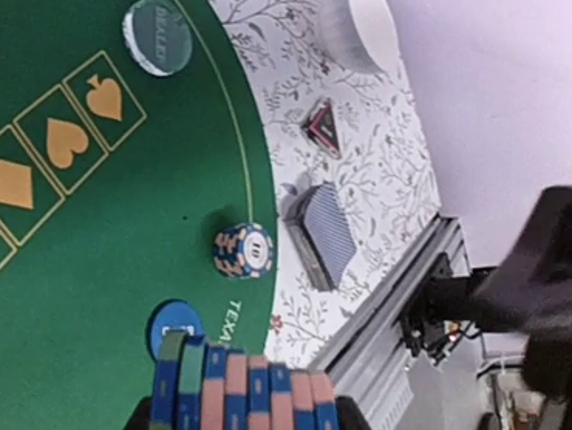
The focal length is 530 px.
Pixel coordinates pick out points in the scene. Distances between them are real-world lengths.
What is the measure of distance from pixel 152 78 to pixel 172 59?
21mm

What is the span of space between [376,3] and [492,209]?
0.442 meters

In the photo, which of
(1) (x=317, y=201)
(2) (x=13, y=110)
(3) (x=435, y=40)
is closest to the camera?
(2) (x=13, y=110)

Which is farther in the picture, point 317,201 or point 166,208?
point 317,201

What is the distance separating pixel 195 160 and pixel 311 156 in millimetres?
168

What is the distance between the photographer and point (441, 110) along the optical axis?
839mm

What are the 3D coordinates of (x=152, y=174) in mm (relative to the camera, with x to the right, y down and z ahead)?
(-91, -27, 351)

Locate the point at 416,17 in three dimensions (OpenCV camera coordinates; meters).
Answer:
(0.219, -0.317, 0.805)

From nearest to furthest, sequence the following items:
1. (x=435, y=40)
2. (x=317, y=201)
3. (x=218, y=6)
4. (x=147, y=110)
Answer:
(x=147, y=110) → (x=218, y=6) → (x=317, y=201) → (x=435, y=40)

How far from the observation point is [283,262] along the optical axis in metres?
0.464

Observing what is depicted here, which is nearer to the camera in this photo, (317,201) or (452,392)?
(317,201)

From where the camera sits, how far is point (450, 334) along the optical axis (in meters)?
0.758

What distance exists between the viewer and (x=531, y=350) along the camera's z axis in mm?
171

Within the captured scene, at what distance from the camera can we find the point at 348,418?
84mm

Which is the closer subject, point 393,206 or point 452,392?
point 393,206

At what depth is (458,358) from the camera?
0.815 meters

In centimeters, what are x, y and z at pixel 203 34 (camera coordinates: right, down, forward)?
(-6.7, -14.7, 40.9)

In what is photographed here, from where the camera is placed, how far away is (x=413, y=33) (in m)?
0.816

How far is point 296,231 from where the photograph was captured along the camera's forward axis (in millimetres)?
468

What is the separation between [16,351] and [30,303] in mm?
28

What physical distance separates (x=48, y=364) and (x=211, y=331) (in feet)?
0.439

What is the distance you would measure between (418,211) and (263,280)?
378mm

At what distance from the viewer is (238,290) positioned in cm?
41.0
